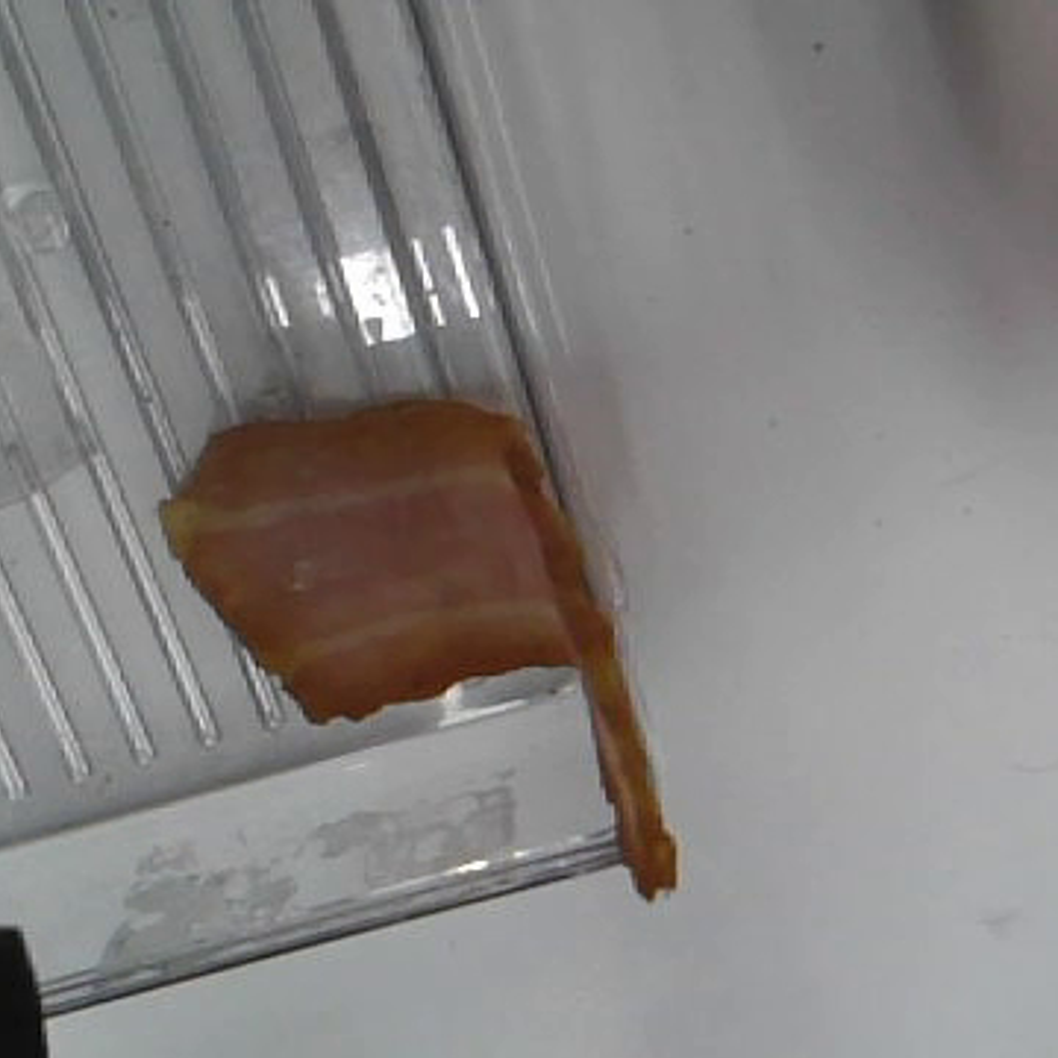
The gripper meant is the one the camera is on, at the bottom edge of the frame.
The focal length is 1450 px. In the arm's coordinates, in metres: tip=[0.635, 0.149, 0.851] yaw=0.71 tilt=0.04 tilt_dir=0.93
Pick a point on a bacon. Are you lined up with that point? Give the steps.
Bacon: at (392, 556)
Spot straight below the gripper: (577, 601)
Offset right in the picture ≈ -0.029 m
Offset up in the picture ≈ 0.005 m
Picture right, in the arm's axes = (cos(yaw), sin(yaw)) = (cos(0.71), sin(0.71)) = (0.758, 0.652)
Picture up, in the arm's axes = (-sin(yaw), cos(yaw)) = (-0.652, 0.758)
Move = offset right × picture right + offset up × picture up = -0.029 × (0.758, 0.652) + 0.005 × (-0.652, 0.758) = (-0.025, -0.015) m
New position = tip + move = (0.635, 0.149) + (-0.025, -0.015) = (0.610, 0.134) m
Length of the move = √((-0.025)² + (-0.015)²) = 0.029 m
Lined up (within 0.02 m)? 0.029 ≥ 0.02, so no
